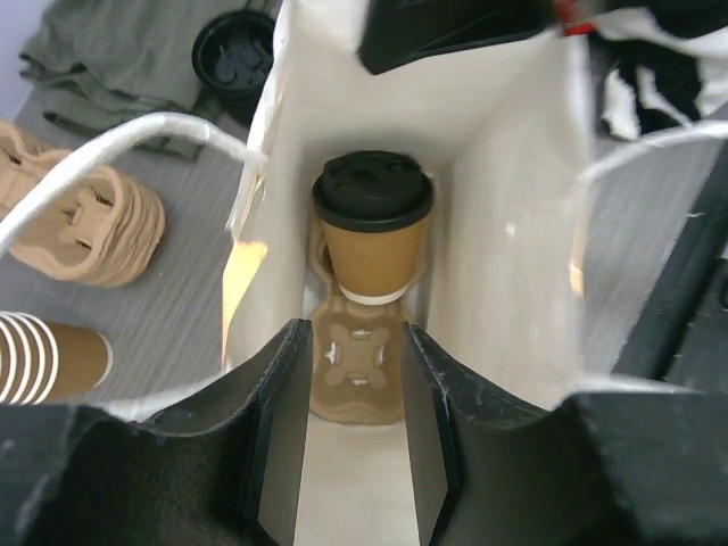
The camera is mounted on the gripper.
Question: Tell me which of point (347, 353) and point (514, 32) is more distant from the lens. Tell me briefly.
Answer: It's point (347, 353).

Question: What distance separates point (84, 93) from the camera? Tell me briefly.
Answer: I'd say 18.1 inches.

Question: Report the depth value at point (155, 349). Tell me briefly.
Answer: Looks like 18.1 inches.

Question: Which of these two is further from the camera: point (700, 361), point (41, 93)? Tell me briefly.
Answer: Point (41, 93) is the farther one.

Question: What distance separates point (232, 497) from the camera? Tell me briefly.
Answer: It's 2.4 inches away.

Question: Estimate the distance that separates point (347, 353) and point (700, 361). Tell me briefly.
Answer: Around 12.3 inches.

